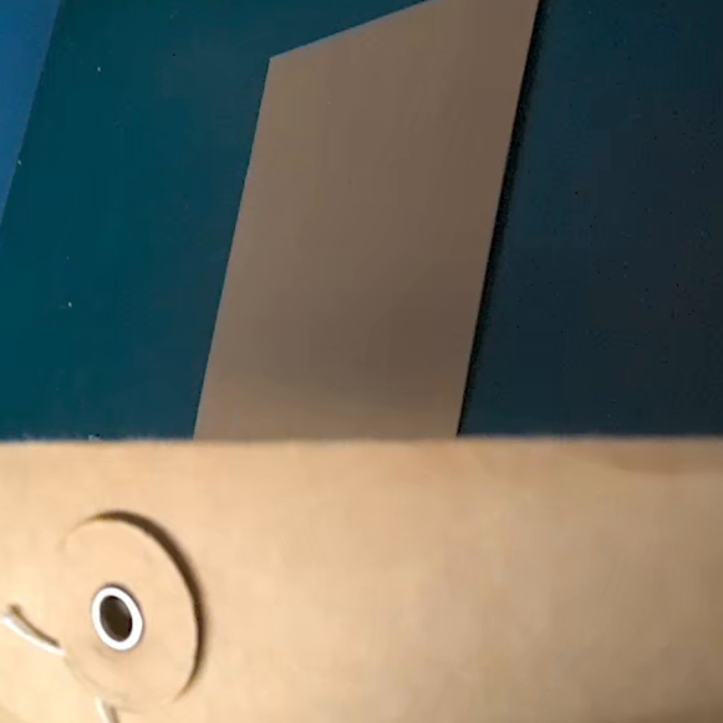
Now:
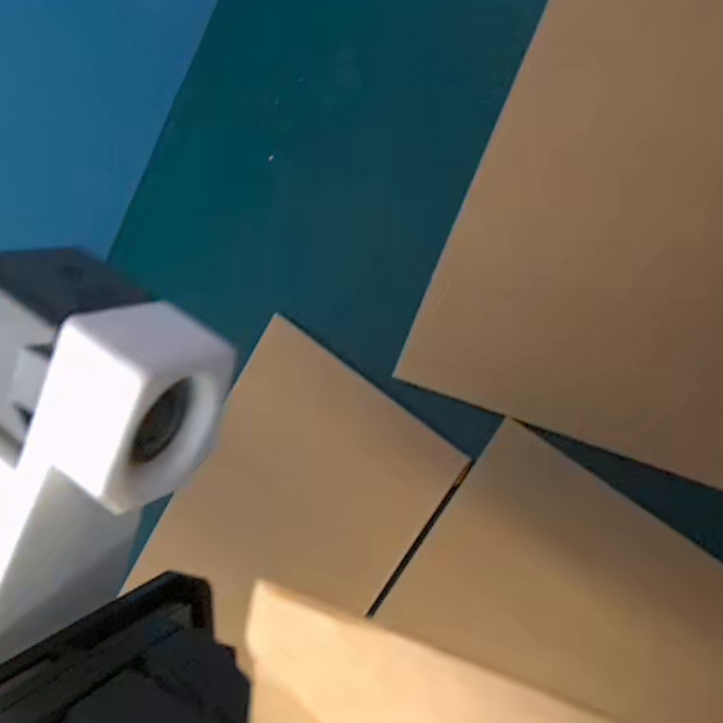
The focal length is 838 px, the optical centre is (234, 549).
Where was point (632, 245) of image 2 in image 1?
[344, 317]
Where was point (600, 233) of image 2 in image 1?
[320, 313]
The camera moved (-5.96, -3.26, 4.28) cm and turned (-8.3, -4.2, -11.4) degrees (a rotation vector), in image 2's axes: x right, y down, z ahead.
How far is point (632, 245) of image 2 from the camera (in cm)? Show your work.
In image 1: (344, 317)
Lens distortion: small, but non-square pixels can throw off triangulation
Depth by eye ≈ 36.6 cm
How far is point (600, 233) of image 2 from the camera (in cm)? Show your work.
In image 1: (320, 313)
Lens distortion: small, but non-square pixels can throw off triangulation
Depth by eye ≈ 37.8 cm
